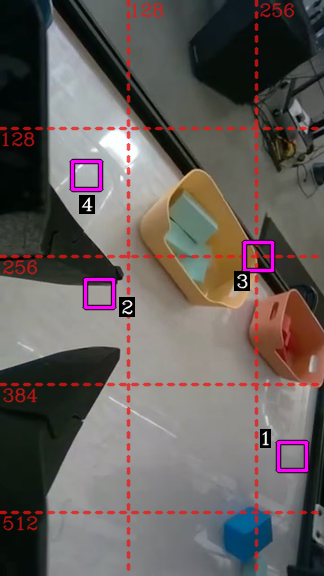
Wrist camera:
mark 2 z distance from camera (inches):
11.3
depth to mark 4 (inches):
11.7
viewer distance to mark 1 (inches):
19.0
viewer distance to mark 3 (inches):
18.9
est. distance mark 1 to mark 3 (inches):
13.4
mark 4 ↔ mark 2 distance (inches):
4.8
